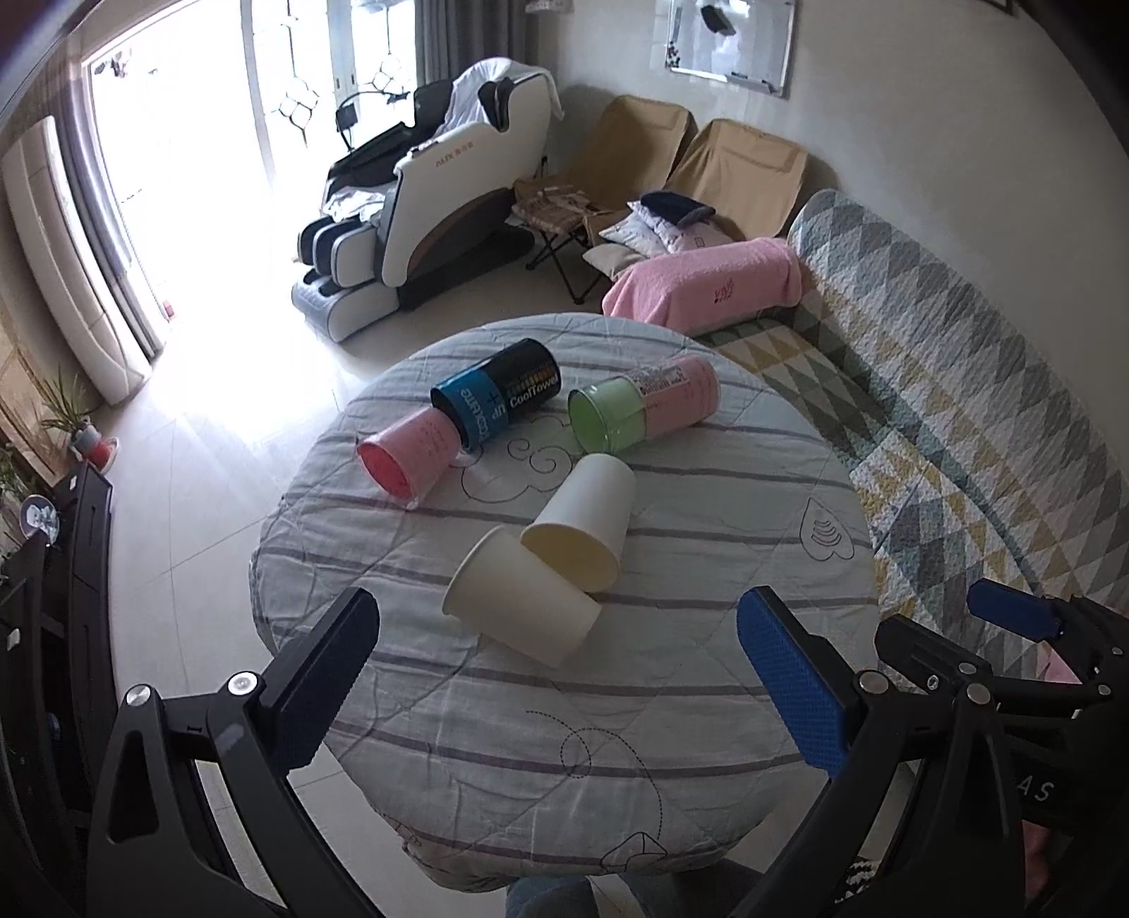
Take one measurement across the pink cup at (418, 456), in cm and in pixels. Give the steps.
Physical size ≈ 5.8 cm
Edges: (389, 427), (440, 478)
Apparent size = √((440 - 389)² + (478 - 427)²) = 72 px
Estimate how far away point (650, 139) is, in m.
1.436
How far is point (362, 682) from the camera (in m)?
0.264
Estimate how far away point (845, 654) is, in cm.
27.4
